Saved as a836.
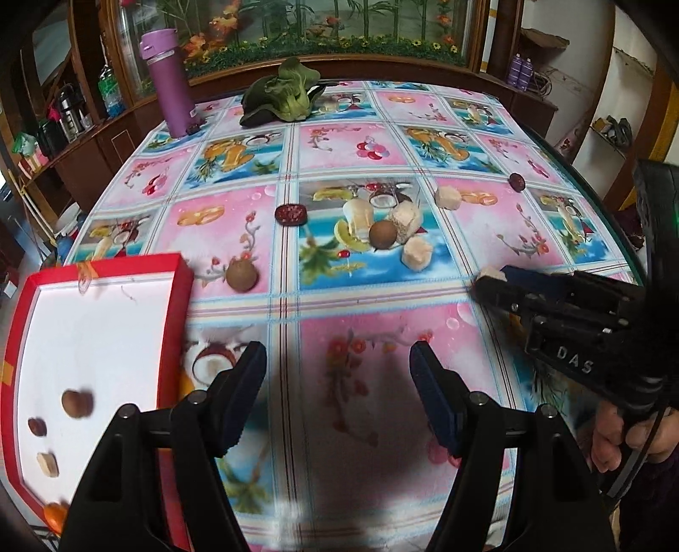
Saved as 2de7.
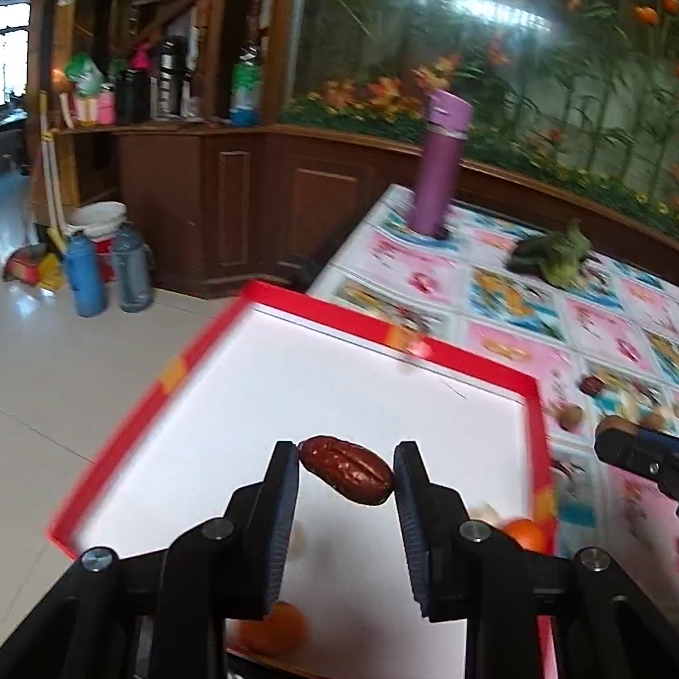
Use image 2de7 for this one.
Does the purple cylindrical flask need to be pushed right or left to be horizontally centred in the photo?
left
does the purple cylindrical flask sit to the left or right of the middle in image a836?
left
